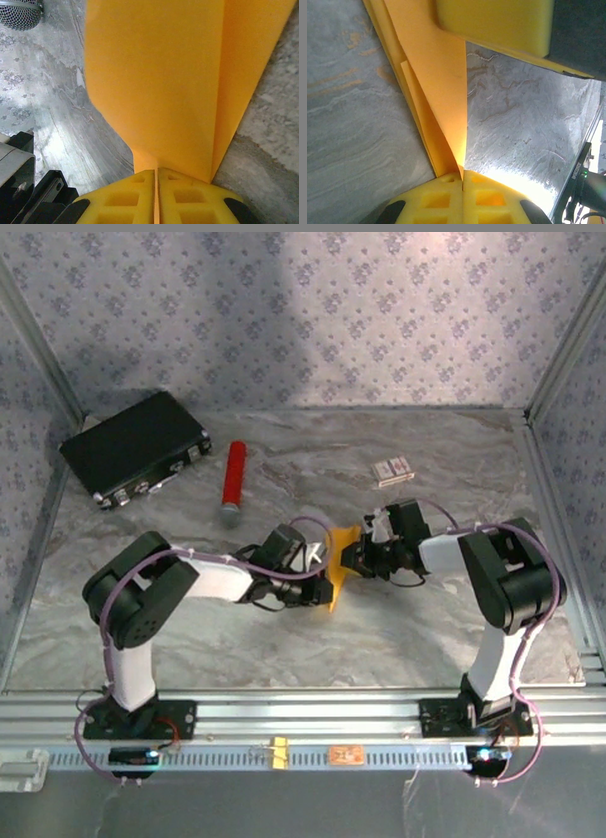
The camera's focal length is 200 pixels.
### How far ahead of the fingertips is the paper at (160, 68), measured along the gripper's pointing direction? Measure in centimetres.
1.1 cm

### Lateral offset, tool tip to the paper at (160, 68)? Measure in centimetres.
right by 0.1 cm

